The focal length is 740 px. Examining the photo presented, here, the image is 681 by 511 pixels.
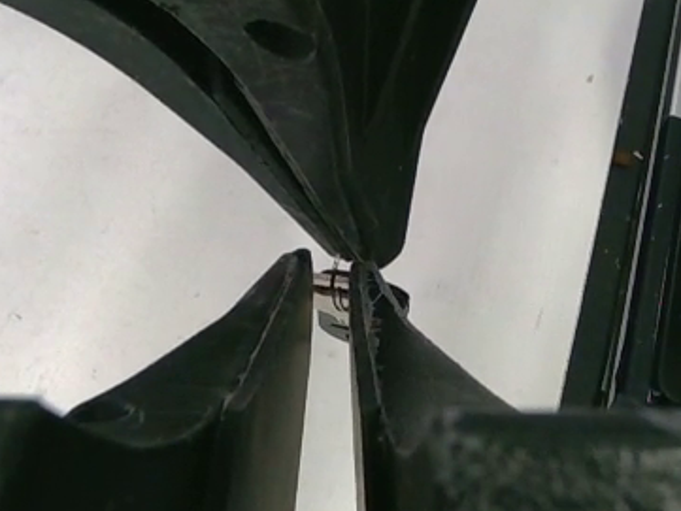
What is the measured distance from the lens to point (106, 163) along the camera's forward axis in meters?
0.342

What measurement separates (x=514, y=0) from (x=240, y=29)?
0.339m

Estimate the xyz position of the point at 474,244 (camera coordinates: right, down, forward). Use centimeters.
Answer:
(5.9, -0.6, 33.0)

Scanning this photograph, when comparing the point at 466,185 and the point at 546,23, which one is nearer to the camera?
the point at 466,185

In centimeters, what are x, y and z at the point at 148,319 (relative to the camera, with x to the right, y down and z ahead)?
(-8.0, 2.6, 31.2)

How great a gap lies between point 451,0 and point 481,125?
232 mm

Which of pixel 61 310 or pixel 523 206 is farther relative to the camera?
pixel 523 206

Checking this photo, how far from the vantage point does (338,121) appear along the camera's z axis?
110mm

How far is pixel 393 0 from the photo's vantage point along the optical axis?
4.59 inches

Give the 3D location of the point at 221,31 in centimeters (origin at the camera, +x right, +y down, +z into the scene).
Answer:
(-1.4, -2.7, 8.6)

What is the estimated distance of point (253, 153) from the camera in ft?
0.403

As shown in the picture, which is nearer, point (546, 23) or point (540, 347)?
point (540, 347)

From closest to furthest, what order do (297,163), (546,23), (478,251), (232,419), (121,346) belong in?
(232,419) → (297,163) → (121,346) → (478,251) → (546,23)

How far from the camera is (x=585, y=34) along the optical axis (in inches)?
14.92

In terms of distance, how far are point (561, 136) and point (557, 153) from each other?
1.0cm

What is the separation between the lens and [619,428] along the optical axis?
0.034 metres

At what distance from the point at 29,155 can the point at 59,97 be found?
34 mm

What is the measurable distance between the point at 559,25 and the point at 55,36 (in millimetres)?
261

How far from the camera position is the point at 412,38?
125 millimetres

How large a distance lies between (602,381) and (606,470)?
297 mm

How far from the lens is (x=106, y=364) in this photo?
305mm

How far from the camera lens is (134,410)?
0.076m

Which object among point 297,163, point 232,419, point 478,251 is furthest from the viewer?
point 478,251
